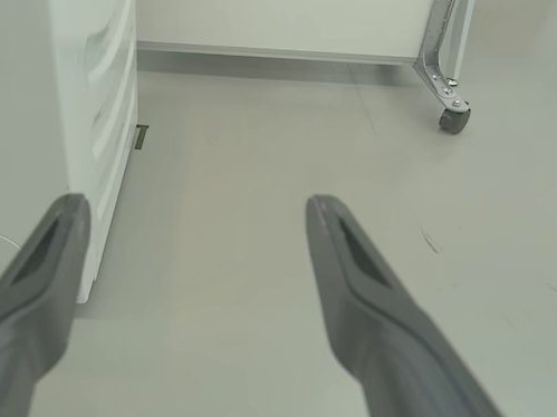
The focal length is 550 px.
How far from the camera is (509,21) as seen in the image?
1.625 m

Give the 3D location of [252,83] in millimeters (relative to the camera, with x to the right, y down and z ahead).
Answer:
(-56, -265, 1151)

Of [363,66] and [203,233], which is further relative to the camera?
[363,66]

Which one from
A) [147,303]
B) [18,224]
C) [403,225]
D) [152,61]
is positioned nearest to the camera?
[18,224]

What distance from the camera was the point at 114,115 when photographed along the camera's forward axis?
696 mm

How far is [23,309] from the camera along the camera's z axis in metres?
0.076

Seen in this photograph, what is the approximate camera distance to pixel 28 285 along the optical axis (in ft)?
0.262

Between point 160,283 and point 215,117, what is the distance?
437mm

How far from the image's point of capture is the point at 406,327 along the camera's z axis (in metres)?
0.091

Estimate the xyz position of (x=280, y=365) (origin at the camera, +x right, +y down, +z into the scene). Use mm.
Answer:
(1, 172, 611)

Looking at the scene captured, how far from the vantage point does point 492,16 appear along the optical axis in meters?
1.647

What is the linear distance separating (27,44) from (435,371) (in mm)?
417

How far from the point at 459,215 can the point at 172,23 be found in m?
0.621

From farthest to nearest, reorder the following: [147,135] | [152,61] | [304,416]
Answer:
[152,61]
[147,135]
[304,416]

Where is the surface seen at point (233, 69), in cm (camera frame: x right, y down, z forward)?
(-9.9, -30.6, 119.5)

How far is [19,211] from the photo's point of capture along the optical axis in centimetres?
50.0

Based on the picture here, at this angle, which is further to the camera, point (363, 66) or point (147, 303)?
point (363, 66)

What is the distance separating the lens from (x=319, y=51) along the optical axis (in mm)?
1118

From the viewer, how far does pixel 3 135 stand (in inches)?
17.69

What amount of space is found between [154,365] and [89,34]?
35.5 cm

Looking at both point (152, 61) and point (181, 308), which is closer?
point (181, 308)

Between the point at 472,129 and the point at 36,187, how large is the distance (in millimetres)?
856

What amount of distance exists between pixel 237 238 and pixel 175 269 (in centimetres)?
10.6
